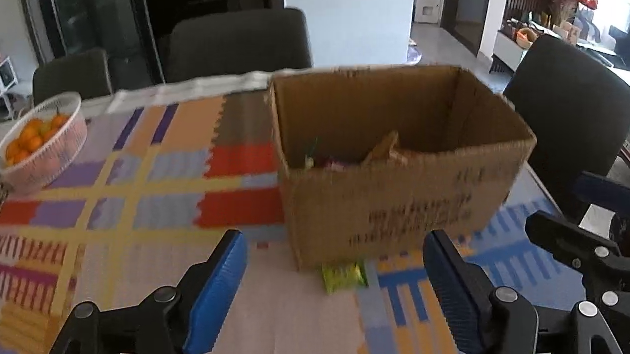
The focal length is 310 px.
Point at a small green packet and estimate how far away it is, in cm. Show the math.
Position in the image: (345, 276)
Edge pixels: (322, 281), (366, 272)
Size in the image = sqrt((366 - 322)^2 + (281 - 272)^2) = 45 px
Real size: about 4.5 cm
Distance from the camera = focal length * real size / size in the image = 310 * 4.5 / 45 = 31.0 cm
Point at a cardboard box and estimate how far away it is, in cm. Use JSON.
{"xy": [403, 161], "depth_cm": 21.4}
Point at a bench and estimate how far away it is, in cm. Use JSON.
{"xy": [130, 194], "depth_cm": 37.5}
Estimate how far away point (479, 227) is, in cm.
32.6
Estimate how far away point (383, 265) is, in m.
0.31
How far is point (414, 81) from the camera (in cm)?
33.9
